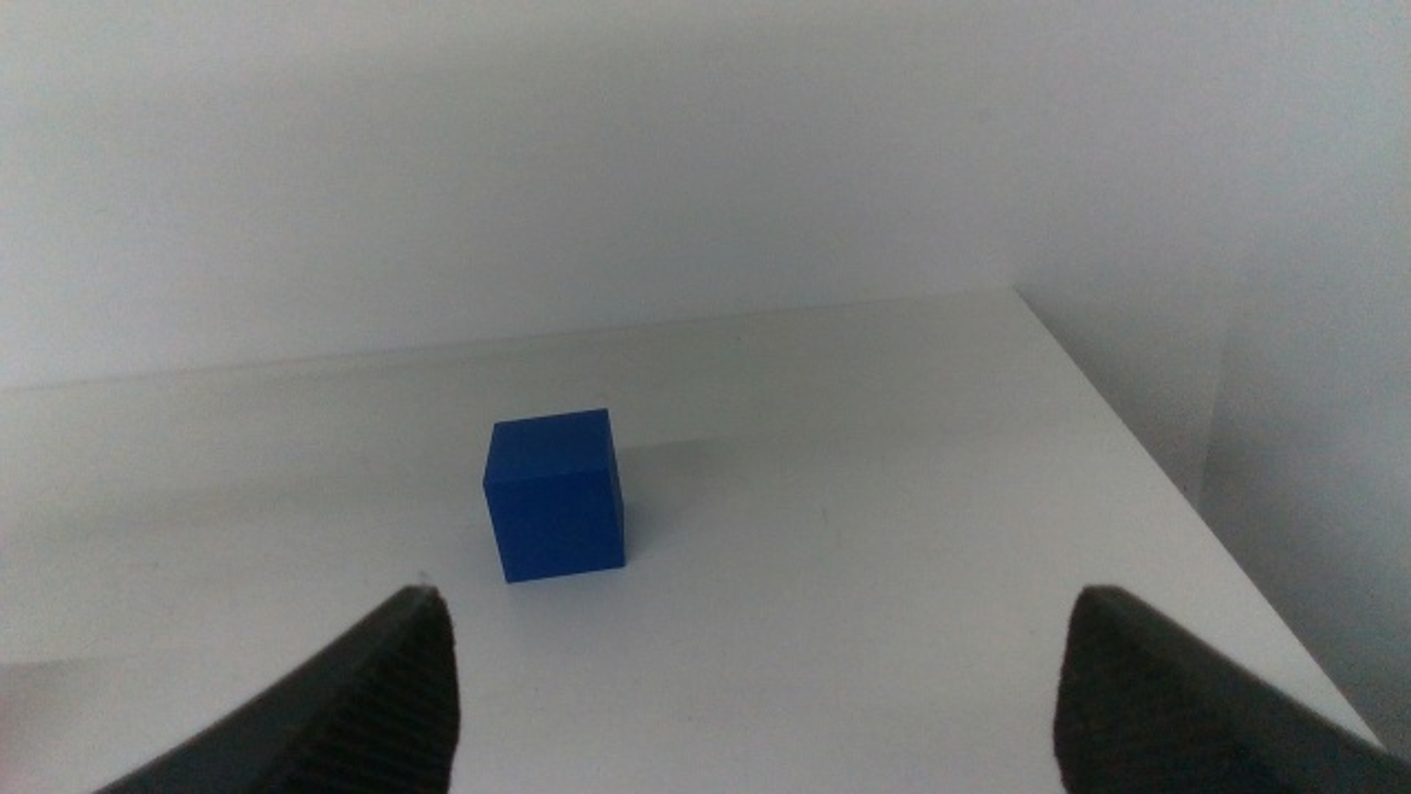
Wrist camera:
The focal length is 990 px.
[request] how wide would u say the blue cube seen at (552, 466) is
Answer in centimetres. Answer in JSON.
[reply] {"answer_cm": 5.2}
